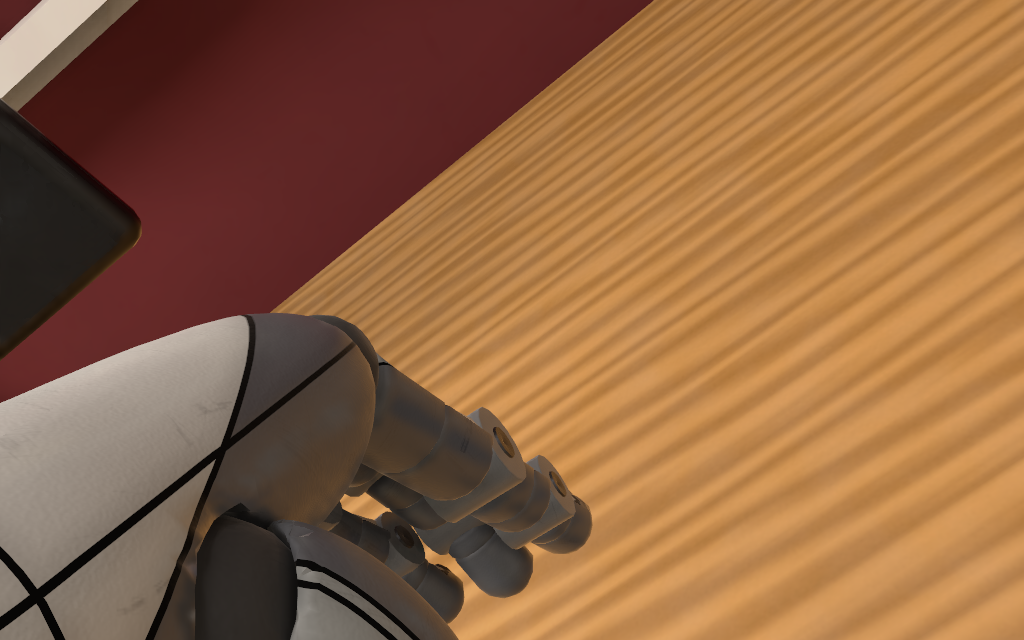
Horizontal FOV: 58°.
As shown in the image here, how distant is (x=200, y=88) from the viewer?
135.3cm

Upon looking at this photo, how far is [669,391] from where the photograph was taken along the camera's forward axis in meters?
0.599

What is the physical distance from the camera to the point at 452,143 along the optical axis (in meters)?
1.487

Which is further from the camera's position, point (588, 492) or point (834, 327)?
point (588, 492)

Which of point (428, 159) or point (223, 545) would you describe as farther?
point (428, 159)

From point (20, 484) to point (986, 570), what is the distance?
0.432 meters

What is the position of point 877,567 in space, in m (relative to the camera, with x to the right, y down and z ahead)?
(0.175, 0.119, 0.441)

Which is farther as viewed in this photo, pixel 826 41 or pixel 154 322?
pixel 154 322

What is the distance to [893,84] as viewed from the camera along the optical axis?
65.7 cm

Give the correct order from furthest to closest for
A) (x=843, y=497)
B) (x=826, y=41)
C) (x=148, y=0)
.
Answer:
1. (x=148, y=0)
2. (x=826, y=41)
3. (x=843, y=497)

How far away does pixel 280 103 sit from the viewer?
4.564 feet

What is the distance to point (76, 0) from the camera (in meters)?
1.075

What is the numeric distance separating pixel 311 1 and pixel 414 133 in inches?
9.91

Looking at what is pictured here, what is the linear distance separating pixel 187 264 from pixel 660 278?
1036 mm

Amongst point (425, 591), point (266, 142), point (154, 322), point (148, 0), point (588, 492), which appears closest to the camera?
point (425, 591)

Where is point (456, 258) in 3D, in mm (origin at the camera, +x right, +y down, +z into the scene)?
(-53, -59, 883)

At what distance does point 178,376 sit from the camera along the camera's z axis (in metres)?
0.096

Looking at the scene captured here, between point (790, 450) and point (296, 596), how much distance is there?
0.463 meters

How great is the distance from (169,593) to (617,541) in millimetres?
493

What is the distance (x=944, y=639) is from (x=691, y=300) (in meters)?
0.292

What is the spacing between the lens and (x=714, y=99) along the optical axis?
0.786 meters

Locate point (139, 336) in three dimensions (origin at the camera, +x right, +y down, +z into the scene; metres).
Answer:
(-0.624, 0.028, 1.541)

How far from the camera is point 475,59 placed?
1.424 m
